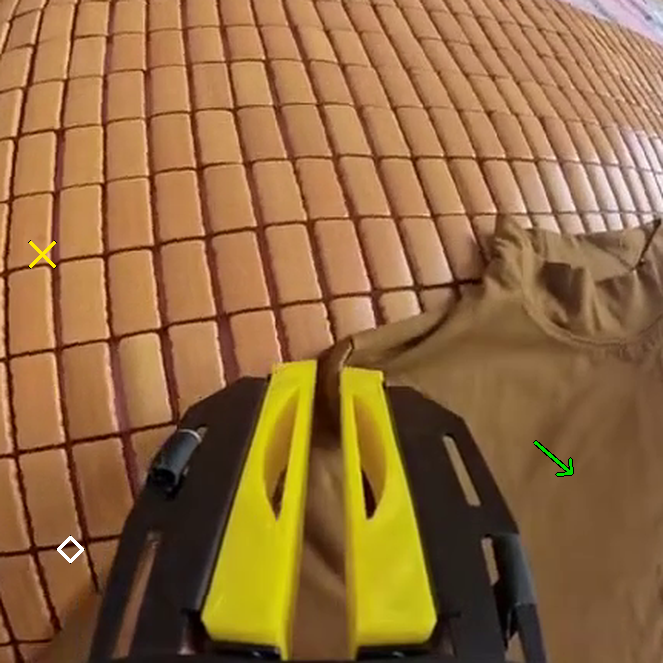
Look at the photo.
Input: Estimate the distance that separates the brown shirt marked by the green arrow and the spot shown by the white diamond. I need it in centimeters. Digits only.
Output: 29.0
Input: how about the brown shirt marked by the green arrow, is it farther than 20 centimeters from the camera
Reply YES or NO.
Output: YES
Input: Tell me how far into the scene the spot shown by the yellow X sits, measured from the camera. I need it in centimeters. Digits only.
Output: 19.8
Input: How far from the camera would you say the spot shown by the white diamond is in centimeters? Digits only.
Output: 16.4
